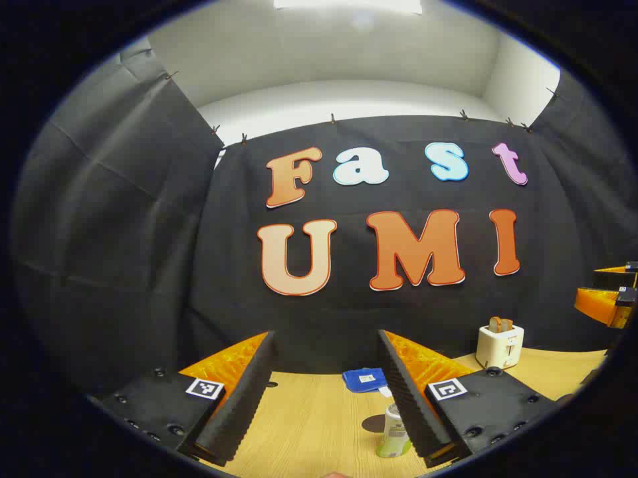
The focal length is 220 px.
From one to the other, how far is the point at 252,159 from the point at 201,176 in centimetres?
28.6

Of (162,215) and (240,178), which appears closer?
(162,215)

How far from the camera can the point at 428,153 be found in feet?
2.63

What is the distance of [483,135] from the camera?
794mm

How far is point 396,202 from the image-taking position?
0.74m

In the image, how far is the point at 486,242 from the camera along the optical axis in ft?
2.03

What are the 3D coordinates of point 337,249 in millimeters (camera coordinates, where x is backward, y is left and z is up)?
(-721, -64, -40)

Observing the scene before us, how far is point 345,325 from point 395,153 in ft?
2.72

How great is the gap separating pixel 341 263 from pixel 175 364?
737 mm

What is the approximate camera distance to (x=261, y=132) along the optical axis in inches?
44.91

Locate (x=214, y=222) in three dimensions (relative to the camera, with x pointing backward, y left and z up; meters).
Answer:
(-0.840, 0.454, 0.084)

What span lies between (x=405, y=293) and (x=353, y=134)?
0.86 meters

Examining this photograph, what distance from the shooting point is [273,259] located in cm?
75.0

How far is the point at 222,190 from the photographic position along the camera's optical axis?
0.92 m

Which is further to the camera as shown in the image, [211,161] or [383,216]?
[211,161]

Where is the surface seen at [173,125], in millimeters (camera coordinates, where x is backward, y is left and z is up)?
(-640, 648, 568)

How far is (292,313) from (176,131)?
39.36 inches

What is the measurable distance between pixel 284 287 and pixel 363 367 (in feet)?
1.47

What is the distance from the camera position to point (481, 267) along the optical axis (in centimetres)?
59.8

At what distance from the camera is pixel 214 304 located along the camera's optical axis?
0.70 meters
